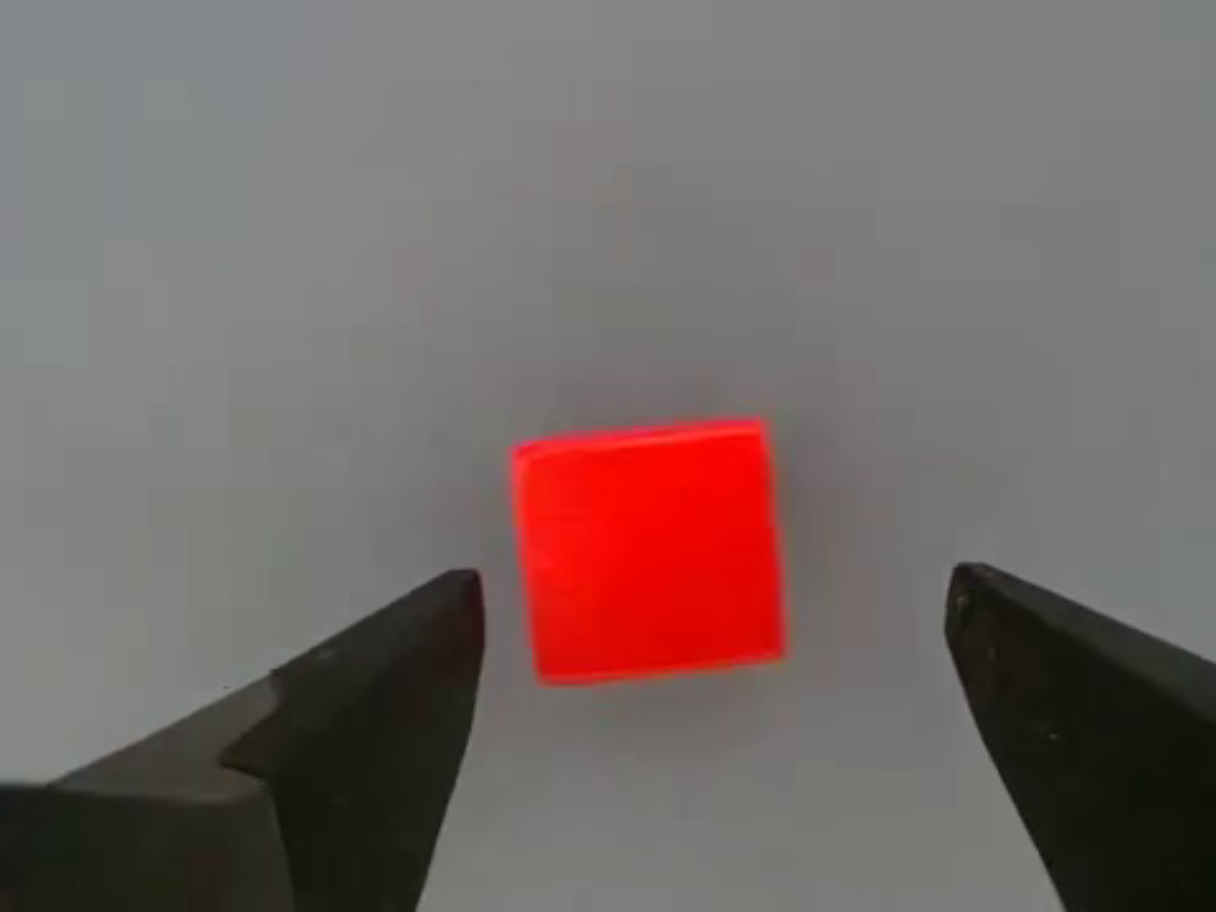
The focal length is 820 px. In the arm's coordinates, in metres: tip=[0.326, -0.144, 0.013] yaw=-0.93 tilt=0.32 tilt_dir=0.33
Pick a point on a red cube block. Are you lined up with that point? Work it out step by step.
Red cube block: at (647, 551)
Spot straight below the gripper: (716, 607)
Offset right in the picture ≈ -0.011 m
Offset up in the picture ≈ 0.009 m
Picture right, in the arm's axes = (cos(yaw), sin(yaw)) = (cos(-0.93), sin(-0.93)) = (0.598, -0.802)
Picture up, in the arm's axes = (-sin(yaw), cos(yaw)) = (0.802, 0.598)
Move = offset right × picture right + offset up × picture up = -0.011 × (0.598, -0.802) + 0.009 × (0.802, 0.598) = (0.001, 0.014) m
Goal = tip + move = (0.326, -0.144) + (0.001, 0.014) = (0.327, -0.130) m
Distance to move = √(0.001² + 0.014²) = 0.014 m
Lined up (within 0.02 m)? 0.014 < 0.02, so yes
